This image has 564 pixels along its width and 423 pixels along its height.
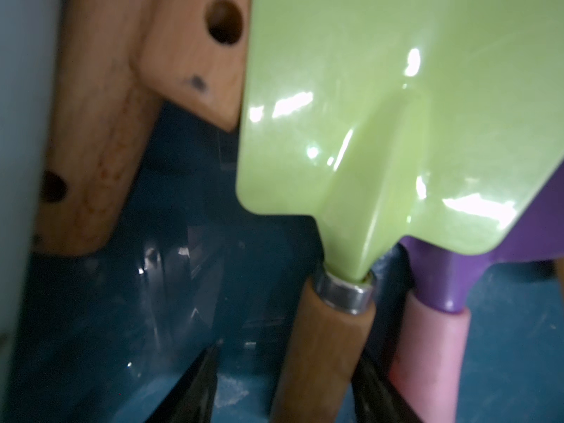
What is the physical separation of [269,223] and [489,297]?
9.0 centimetres

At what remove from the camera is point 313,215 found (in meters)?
0.06

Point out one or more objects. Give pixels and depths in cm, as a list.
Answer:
- pale green shovel (399, 110): 4.8 cm

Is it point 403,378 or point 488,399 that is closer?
point 403,378

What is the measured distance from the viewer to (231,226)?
0.276ft

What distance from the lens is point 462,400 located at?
107mm

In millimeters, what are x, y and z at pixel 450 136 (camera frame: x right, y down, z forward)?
(37, -15, 50)

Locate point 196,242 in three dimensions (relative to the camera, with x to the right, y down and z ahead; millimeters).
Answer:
(-31, 10, 86)

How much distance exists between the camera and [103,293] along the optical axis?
9.4cm

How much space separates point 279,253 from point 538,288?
10.0 cm

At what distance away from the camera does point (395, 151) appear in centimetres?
5.0

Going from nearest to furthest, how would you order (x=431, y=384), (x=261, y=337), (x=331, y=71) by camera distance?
(x=331, y=71) → (x=431, y=384) → (x=261, y=337)

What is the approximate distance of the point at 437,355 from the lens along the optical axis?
78 millimetres

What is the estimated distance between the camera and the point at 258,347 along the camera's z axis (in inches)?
3.97

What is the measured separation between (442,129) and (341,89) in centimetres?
2.4

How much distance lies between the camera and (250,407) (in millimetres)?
112

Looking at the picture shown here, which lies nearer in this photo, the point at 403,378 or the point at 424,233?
the point at 424,233
